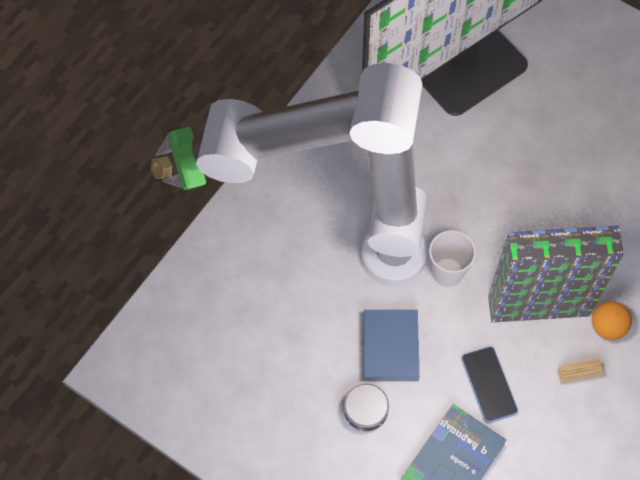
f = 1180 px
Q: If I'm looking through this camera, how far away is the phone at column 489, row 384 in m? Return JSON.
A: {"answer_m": 2.23}
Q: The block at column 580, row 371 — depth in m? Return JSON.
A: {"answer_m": 2.22}
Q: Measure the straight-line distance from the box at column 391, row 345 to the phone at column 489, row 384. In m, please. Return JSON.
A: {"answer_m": 0.20}
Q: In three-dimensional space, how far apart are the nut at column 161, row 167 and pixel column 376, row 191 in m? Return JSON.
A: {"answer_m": 0.41}
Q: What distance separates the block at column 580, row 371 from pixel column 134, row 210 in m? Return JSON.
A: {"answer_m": 1.60}
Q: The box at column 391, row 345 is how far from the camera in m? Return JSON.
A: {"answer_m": 2.25}
